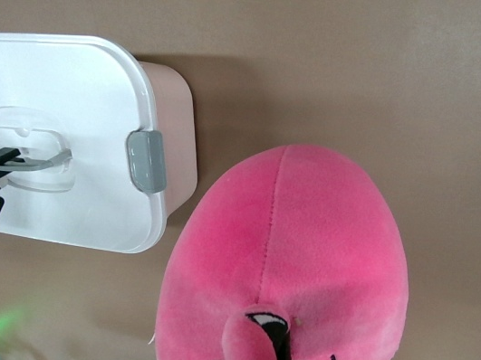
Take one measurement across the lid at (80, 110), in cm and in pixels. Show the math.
True size ~ 23.4 cm
Endpoints: (80, 36), (80, 245)
Size in pixels = 245 - 36 = 209 px
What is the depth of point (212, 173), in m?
0.522
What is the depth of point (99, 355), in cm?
75.1
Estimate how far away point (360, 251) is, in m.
0.173
